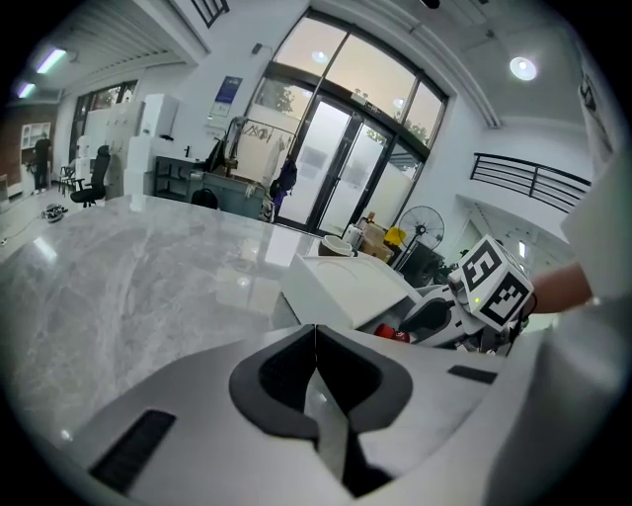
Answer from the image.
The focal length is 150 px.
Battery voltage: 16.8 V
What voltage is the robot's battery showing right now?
The battery is reading 16.8 V.
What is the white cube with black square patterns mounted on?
Another hand-held gripper
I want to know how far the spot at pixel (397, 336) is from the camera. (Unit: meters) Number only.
0.20
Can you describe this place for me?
This is a bright, high-ceilinged indoor space with white walls and tall glass doors at the back. A glossy grey marbled surface fills the left foreground, with a white box-like object and a second gripper on the right. Farther back there are office chairs, a desk, a standing fan and a person in dark clothes.
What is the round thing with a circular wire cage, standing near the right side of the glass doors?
Fan
